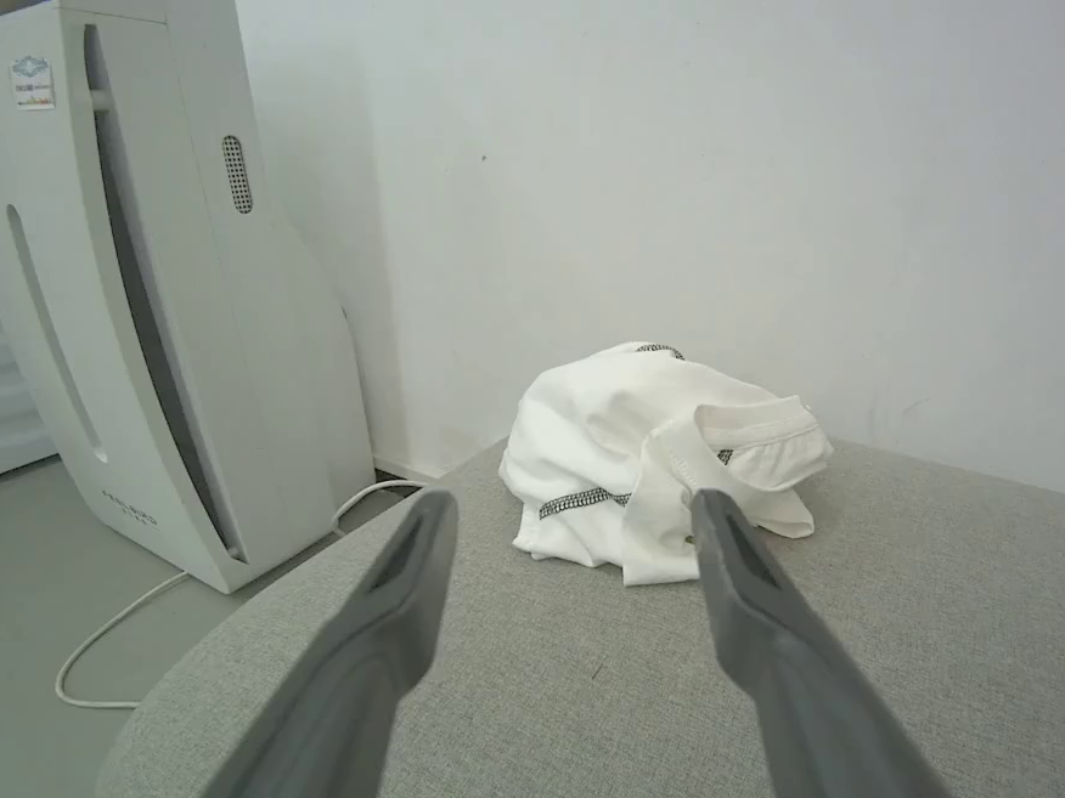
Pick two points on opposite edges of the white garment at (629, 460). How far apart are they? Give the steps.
Physical size ≈ 19.1 cm
Edges: (513, 426), (808, 513)
Apparent size = sqrt((808 - 513)^2 + (513 - 426)^2) = 308 px
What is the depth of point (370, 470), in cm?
116.8
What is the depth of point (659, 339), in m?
0.757
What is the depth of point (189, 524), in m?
0.805
